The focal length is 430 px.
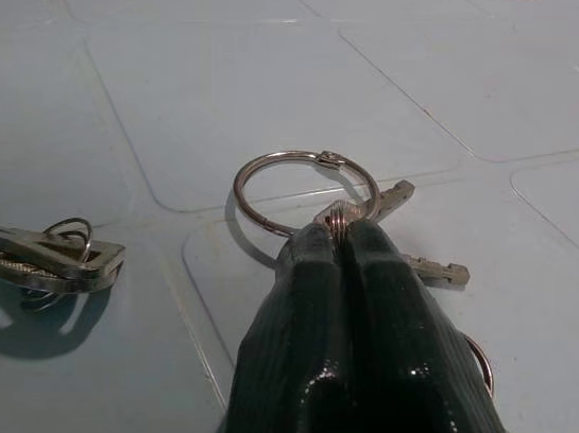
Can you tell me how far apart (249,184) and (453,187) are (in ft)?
0.219

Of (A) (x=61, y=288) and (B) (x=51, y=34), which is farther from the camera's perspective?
(B) (x=51, y=34)

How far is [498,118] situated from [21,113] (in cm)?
17.5

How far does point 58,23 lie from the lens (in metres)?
0.178

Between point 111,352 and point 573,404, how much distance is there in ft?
0.335

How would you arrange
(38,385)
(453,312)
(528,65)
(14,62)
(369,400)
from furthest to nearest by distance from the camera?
(528,65) > (14,62) > (453,312) > (38,385) > (369,400)

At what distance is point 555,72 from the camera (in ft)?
0.696

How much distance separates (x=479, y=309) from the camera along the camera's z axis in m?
0.111

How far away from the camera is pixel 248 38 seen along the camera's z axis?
7.57 inches

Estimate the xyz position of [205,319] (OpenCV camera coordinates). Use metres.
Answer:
(-0.019, 0.023, 0.098)

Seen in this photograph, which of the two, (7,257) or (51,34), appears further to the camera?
(51,34)

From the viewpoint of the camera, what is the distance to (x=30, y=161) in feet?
0.405

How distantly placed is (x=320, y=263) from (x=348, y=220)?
0.032 metres

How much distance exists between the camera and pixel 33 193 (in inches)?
4.53

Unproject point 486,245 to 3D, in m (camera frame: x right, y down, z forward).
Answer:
(0.058, 0.009, 0.126)

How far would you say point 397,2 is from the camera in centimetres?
24.7

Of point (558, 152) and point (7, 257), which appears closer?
point (7, 257)

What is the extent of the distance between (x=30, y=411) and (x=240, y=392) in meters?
0.046

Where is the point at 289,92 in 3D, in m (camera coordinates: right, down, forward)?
(0.000, -0.048, 0.166)

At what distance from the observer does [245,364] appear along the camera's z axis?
7.0cm

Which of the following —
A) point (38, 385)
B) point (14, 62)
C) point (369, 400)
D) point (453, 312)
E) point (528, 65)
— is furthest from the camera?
point (528, 65)

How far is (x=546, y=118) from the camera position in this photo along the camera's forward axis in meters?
0.181

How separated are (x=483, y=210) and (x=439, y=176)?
0.018 metres
